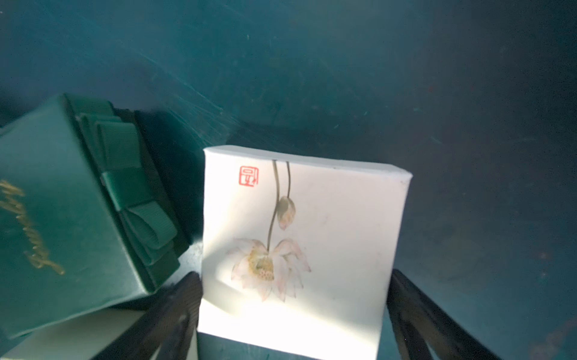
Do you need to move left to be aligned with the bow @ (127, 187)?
yes

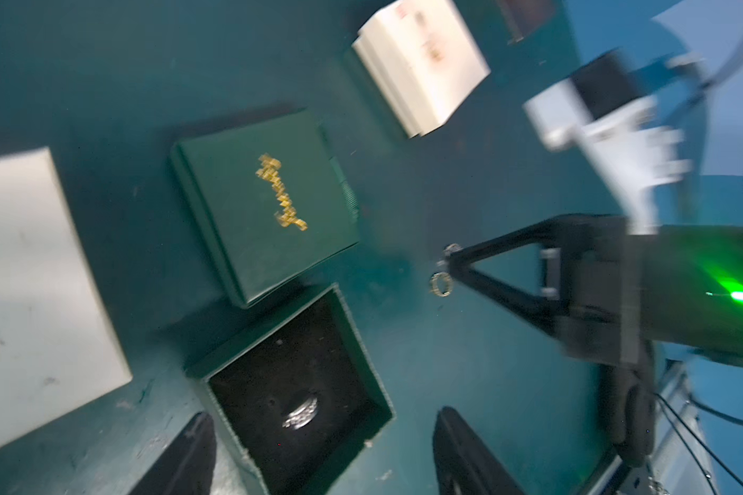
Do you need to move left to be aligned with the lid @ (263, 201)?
yes

